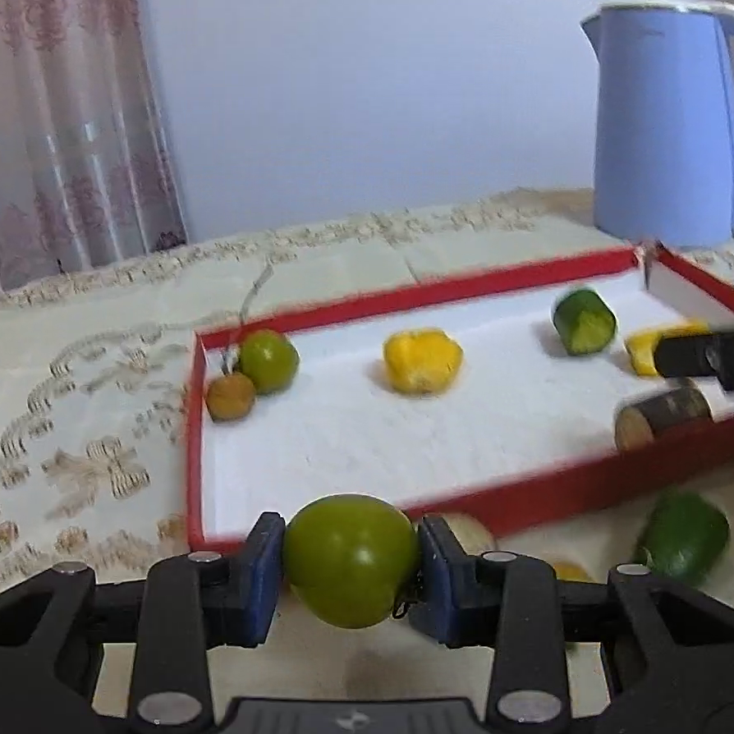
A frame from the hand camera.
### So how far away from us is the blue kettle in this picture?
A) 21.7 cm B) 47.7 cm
B) 47.7 cm

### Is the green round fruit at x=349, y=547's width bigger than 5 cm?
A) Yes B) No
B) No

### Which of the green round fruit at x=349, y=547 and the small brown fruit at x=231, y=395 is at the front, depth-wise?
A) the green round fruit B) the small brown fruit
A) the green round fruit

